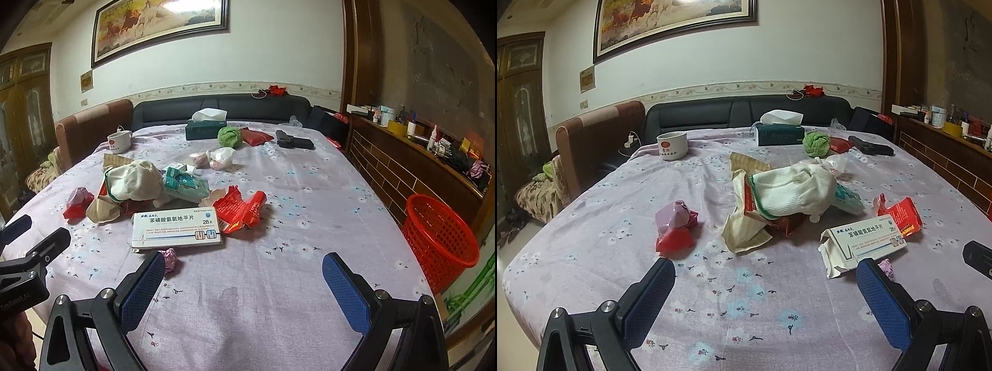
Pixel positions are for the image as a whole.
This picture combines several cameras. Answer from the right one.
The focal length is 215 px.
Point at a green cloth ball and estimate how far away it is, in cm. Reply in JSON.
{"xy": [816, 143], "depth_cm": 53.1}
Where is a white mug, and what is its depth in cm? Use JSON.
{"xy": [672, 145], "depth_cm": 51.7}
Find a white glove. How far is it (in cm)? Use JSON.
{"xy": [795, 188], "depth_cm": 23.7}
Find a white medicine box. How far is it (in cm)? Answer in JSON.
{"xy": [868, 243], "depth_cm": 20.9}
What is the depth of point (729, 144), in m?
0.649
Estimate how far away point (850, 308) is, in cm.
17.1
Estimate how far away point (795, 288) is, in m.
0.198
